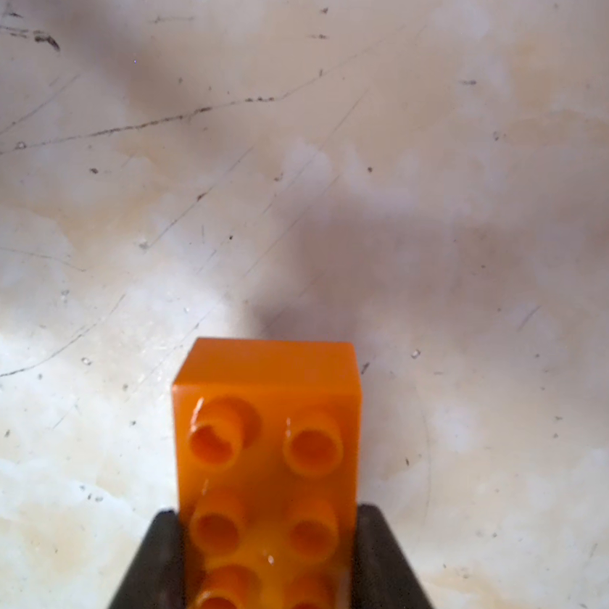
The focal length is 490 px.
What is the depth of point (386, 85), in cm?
11.9
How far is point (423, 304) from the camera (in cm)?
13.4
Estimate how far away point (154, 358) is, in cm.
14.0
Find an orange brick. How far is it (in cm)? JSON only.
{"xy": [265, 401], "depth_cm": 8.1}
